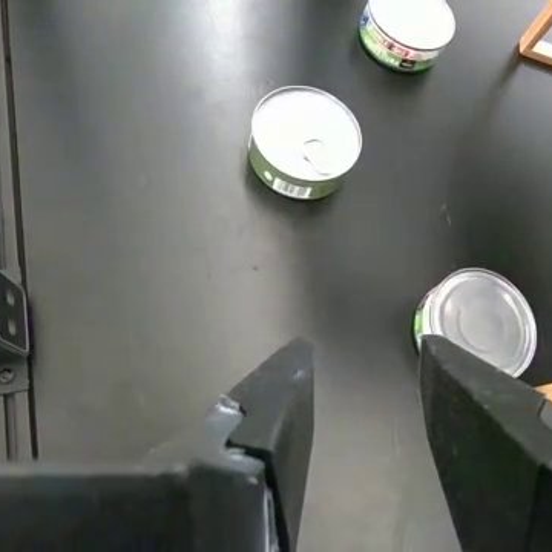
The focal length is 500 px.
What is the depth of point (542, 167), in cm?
47.4
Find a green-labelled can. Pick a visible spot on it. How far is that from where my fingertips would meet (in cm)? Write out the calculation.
Where the fingertips would meet: pixel (373, 359), depth ≈ 10.9 cm
Green-labelled can: pixel (405, 25), depth ≈ 45.1 cm
Ahead = object depth - fingertip depth = 45.1 - 10.9 = 34.2 cm
Right of the fingertips ≈ 6.3 cm
Down from the fingertips ≈ -24.6 cm
Straight-line distance = √(ahead² + right² + down²) = √(34.2² + 6.3² + (-24.6)²) = 42.6 cm
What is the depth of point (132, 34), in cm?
41.6
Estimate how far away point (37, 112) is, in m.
0.370
